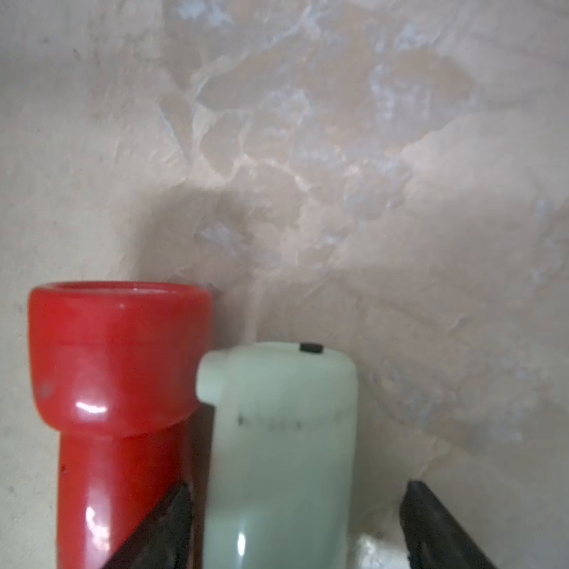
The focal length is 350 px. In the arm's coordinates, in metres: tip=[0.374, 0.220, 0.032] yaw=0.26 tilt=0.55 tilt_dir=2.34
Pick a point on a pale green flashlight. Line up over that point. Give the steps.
Pale green flashlight: pixel (281, 433)
Spot straight below the gripper: (301, 509)
Offset right in the picture: about 0.000 m
Offset up in the picture: about 0.025 m
Picture right, in the arm's axes = (cos(yaw), sin(yaw)) = (cos(0.26), sin(0.26)) = (0.966, 0.257)
Picture up, in the arm's axes = (-sin(yaw), cos(yaw)) = (-0.257, 0.966)
Move = offset right * picture right + offset up * picture up = 0.000 * (0.966, 0.257) + 0.025 * (-0.257, 0.966) = (-0.006, 0.024) m
Goal = tip + move = (0.374, 0.220) + (-0.006, 0.024) = (0.368, 0.244) m
Length of the move = sqrt((-0.006)^2 + 0.024^2) = 0.025 m
Lined up before moving (within 0.02 m)? 0.025 >= 0.02, so no
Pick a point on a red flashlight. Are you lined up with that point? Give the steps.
Red flashlight: pixel (118, 366)
Spot straight below the gripper: (301, 509)
Offset right in the picture: about -0.038 m
Offset up in the picture: about 0.038 m
Picture right, in the arm's axes = (cos(yaw), sin(yaw)) = (cos(0.26), sin(0.26)) = (0.966, 0.257)
Picture up, in the arm's axes = (-sin(yaw), cos(yaw)) = (-0.257, 0.966)
Move = offset right * picture right + offset up * picture up = -0.038 * (0.966, 0.257) + 0.038 * (-0.257, 0.966) = (-0.046, 0.027) m
Goal = tip + move = (0.374, 0.220) + (-0.046, 0.027) = (0.328, 0.247) m
Length of the move = sqrt((-0.046)^2 + 0.027^2) = 0.053 m
Lined up (within 0.02 m)? 0.053 >= 0.02, so no
